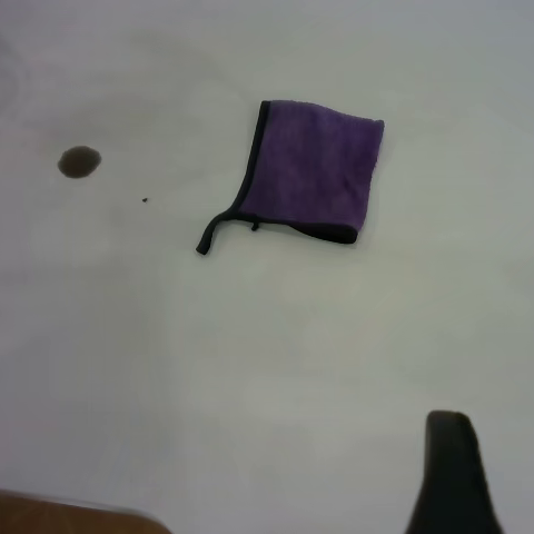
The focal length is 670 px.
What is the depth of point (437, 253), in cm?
55.0
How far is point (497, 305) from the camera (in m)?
0.53
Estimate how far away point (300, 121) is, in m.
0.59
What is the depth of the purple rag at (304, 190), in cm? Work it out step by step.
Real span ≈ 10.6 cm
Edges: (244, 176), (366, 206)
Span in pixels = √((366 − 244)² + (206 − 176)²) = 126 px
Depth = focal length × real span ÷ span in pixels = 670 × 10.6 ÷ 126 = 56.4 cm
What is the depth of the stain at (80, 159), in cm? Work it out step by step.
Real span ≈ 3.3 cm
Edges: (65, 175), (92, 148)
Span in pixels = √((92 − 65)² + (175 − 148)²) = 38 px
Depth = focal length × real span ÷ span in pixels = 670 × 3.3 ÷ 38 = 58.2 cm
